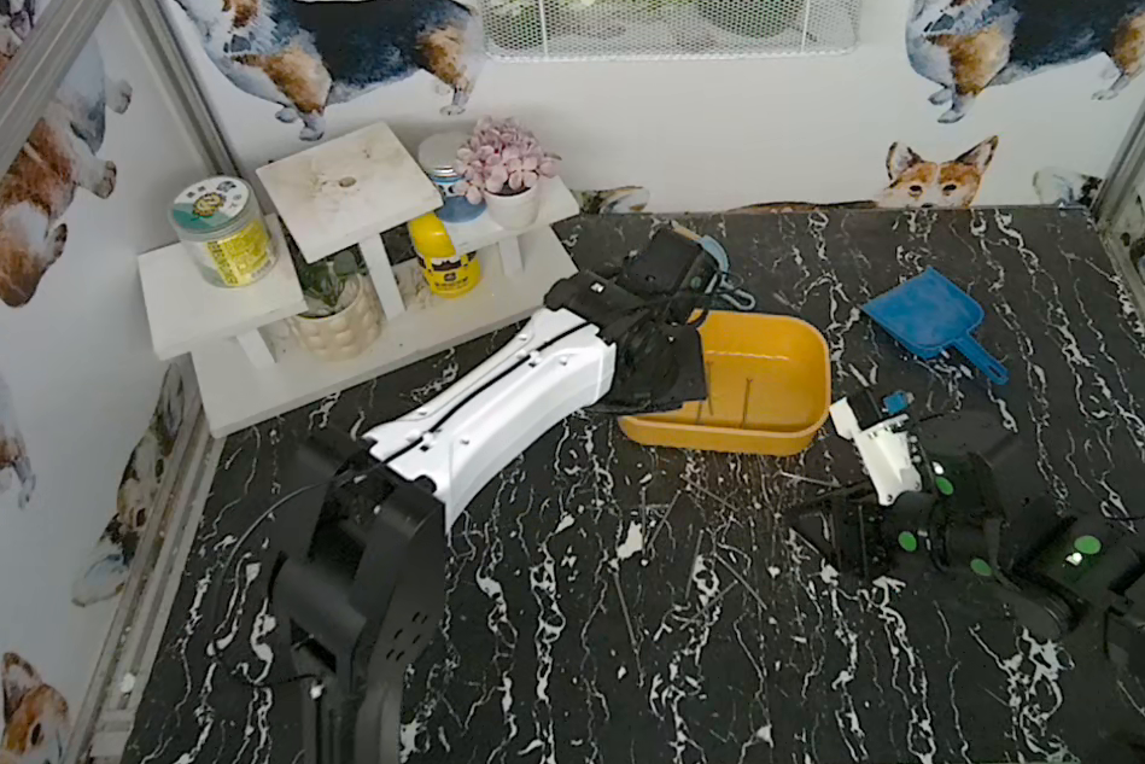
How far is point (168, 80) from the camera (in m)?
1.049
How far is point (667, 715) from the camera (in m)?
0.830
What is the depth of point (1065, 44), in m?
1.087
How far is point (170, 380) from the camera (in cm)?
106.2
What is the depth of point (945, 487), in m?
0.632
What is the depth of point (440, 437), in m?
0.526
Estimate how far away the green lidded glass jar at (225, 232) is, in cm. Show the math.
Endpoints: (198, 177), (252, 287)
True span ≈ 12.3 cm
Span in pixels = √((252 − 198)² + (287 − 177)²) = 123 px
Focal length ≈ 900 px
Depth = focal length × true span / span in pixels = 900 × 12.3 / 123 = 90.0 cm
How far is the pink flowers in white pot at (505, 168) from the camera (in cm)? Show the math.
Endpoints: (479, 205), (531, 132)
True span ≈ 9.4 cm
Span in pixels = √((531 − 479)² + (205 − 132)²) = 90 px
Depth = focal length × true span / span in pixels = 900 × 9.4 / 90 = 94.0 cm
